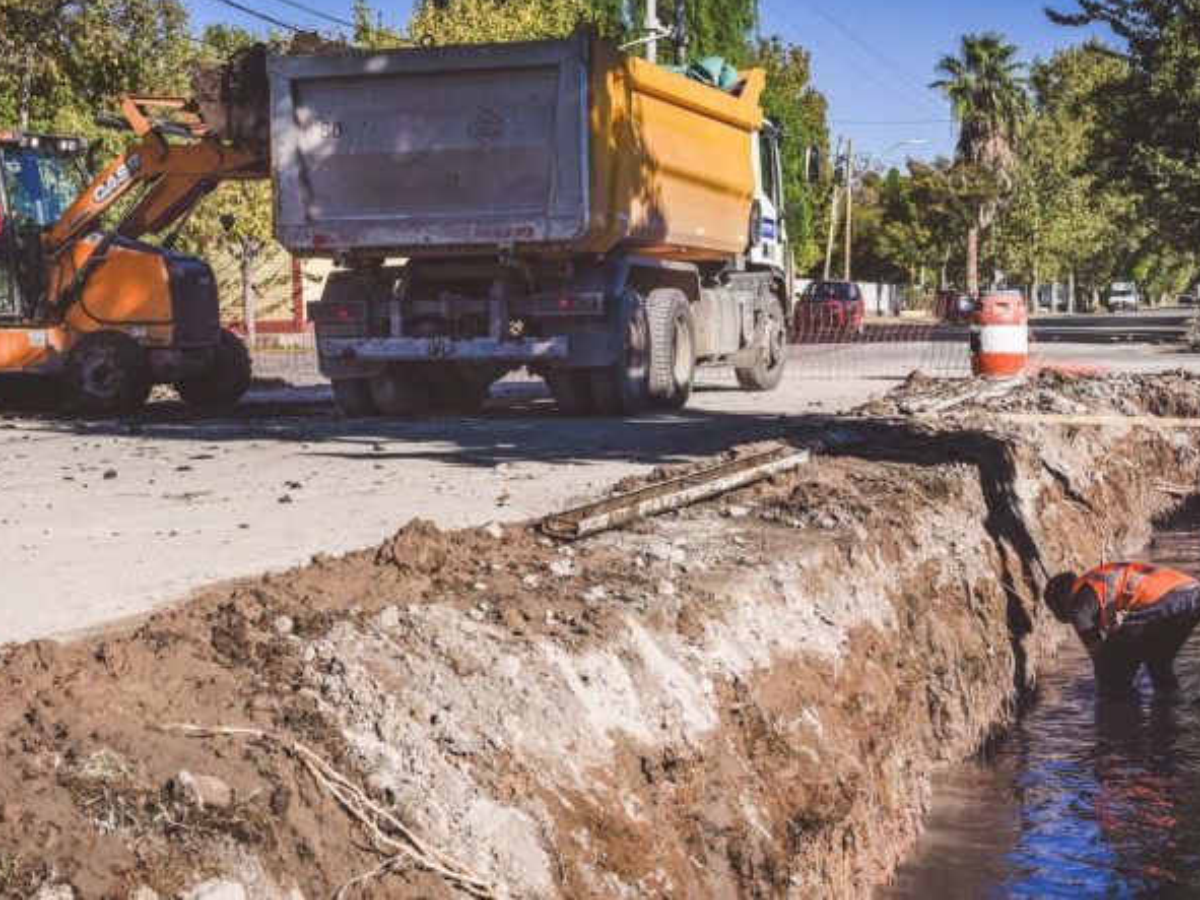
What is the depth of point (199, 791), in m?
3.260
